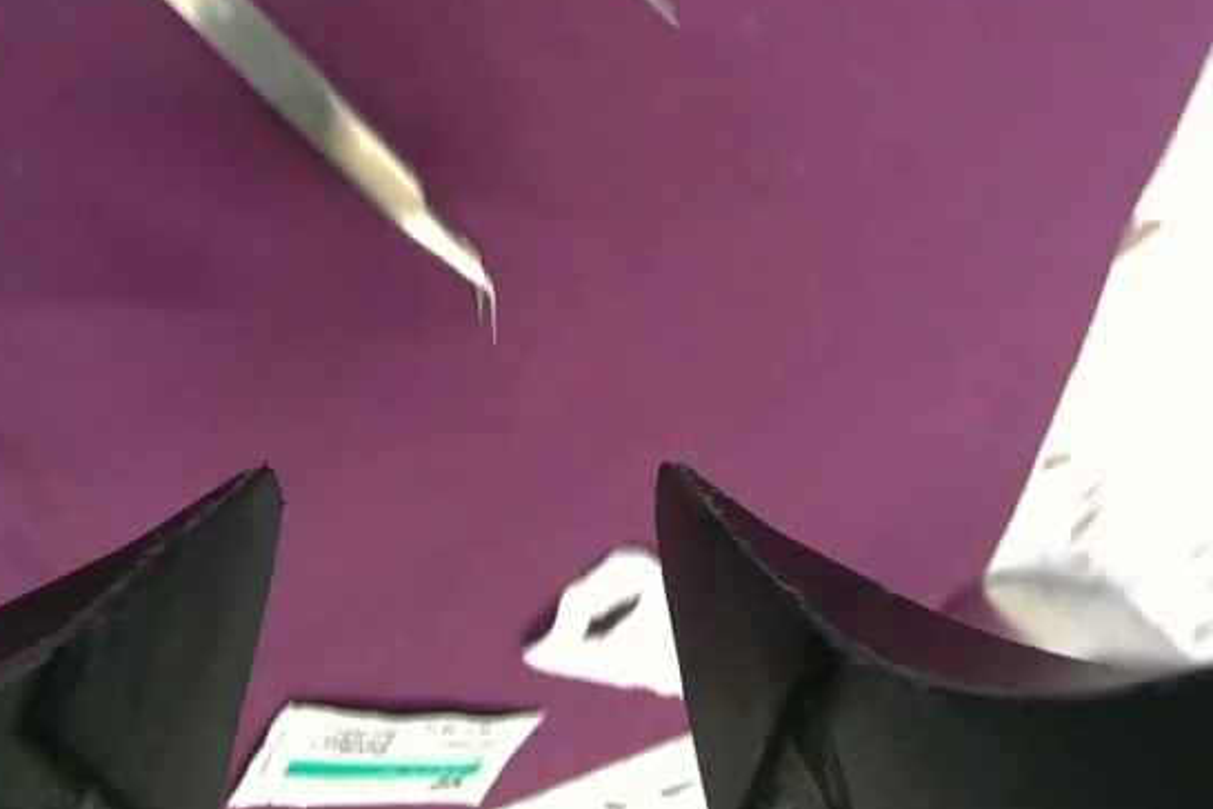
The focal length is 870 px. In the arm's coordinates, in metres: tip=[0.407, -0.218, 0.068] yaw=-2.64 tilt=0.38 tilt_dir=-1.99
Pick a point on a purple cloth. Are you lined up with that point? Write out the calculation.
Purple cloth: at (796, 236)
Going straight down, the gripper lands at: (406, 317)
Gap right in the picture: about 0.096 m
Gap up in the picture: about 0.005 m
Picture right, in the arm's axes = (cos(yaw), sin(yaw)) = (cos(-2.64), sin(-2.64)) = (-0.877, -0.481)
Picture up, in the arm's axes = (-sin(yaw), cos(yaw)) = (0.481, -0.877)
Move = gap right * picture right + gap up * picture up = 0.096 * (-0.877, -0.481) + 0.005 * (0.481, -0.877) = (-0.082, -0.051) m
Target = tip + move = (0.407, -0.218) + (-0.082, -0.051) = (0.325, -0.269) m
Distance to move = sqrt((-0.082)^2 + (-0.051)^2) = 0.097 m
Lined up (within 0.02 m)? 0.097 >= 0.02, so no
